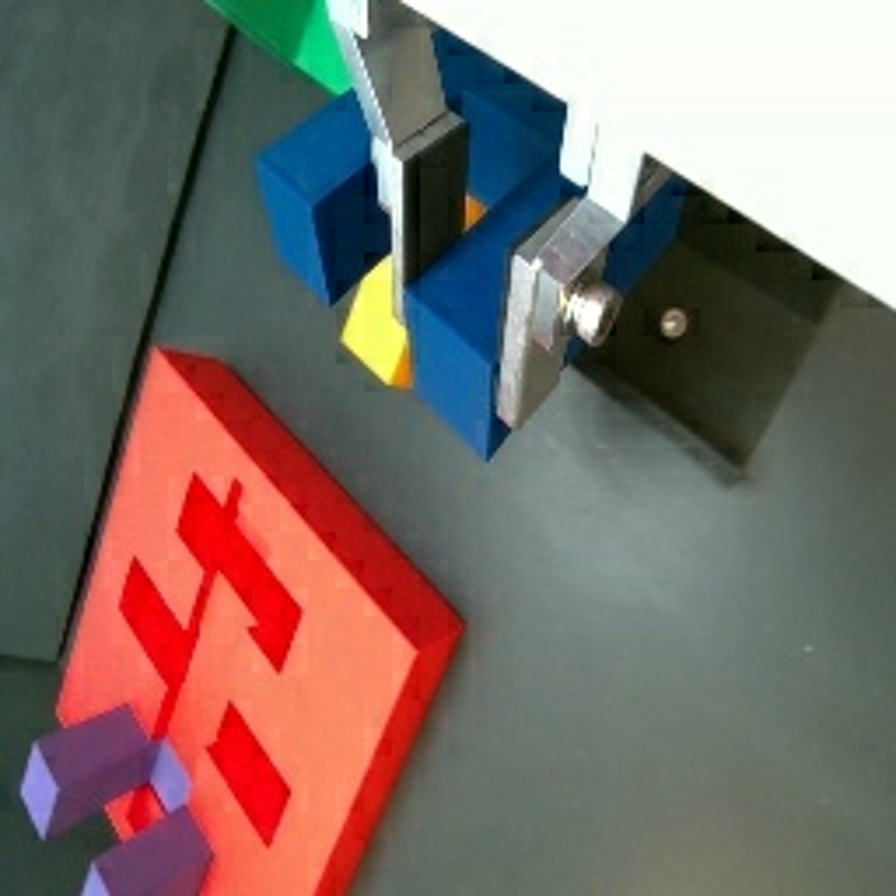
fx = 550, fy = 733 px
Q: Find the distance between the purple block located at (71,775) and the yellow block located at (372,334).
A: About 0.257 m
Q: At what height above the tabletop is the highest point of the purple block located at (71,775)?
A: About 0.109 m
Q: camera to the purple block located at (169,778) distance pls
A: About 0.355 m
